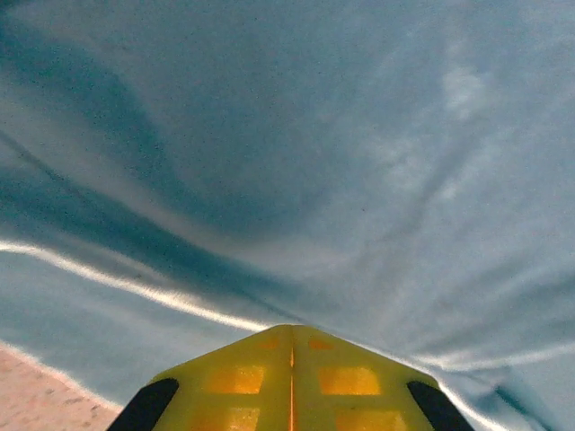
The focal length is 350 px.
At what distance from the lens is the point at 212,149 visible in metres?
0.10

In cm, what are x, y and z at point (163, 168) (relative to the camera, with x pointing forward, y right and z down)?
(10.3, -3.7, -1.4)

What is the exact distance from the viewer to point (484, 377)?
16.3cm

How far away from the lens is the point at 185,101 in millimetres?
96

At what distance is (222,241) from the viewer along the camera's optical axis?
0.380ft

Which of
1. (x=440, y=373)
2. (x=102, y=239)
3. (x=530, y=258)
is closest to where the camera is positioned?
(x=102, y=239)

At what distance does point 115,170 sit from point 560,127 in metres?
0.14

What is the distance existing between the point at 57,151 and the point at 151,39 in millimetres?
42

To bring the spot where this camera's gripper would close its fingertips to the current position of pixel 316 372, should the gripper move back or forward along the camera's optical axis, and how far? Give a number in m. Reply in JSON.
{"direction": "back", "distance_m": 0.026}

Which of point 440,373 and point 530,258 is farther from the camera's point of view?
point 440,373

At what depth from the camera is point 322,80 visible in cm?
9.7

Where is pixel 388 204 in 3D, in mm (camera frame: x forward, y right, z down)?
(117, 34, -4)

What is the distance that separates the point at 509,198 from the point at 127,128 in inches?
4.96

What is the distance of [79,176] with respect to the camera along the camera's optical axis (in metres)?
0.10

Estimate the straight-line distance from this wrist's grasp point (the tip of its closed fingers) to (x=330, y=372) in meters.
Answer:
0.03

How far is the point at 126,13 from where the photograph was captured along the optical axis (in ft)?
0.28

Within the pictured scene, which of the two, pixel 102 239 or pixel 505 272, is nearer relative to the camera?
pixel 102 239

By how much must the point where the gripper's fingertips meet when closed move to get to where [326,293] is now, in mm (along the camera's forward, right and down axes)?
(37, 13, -5)

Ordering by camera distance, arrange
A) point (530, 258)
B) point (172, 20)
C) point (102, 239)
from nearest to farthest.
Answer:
1. point (172, 20)
2. point (102, 239)
3. point (530, 258)

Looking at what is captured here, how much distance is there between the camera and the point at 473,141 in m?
0.11

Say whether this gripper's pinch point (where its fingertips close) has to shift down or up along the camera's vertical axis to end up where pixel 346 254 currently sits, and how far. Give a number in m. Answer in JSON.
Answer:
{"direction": "up", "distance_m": 0.020}

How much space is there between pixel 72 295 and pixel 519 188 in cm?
15.8

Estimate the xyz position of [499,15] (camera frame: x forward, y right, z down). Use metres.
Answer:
(0.094, 0.058, -0.054)

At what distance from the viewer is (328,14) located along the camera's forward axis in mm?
90

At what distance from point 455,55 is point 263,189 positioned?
6.8 cm

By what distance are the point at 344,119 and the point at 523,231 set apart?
8.2 centimetres

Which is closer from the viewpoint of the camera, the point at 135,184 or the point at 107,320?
the point at 135,184
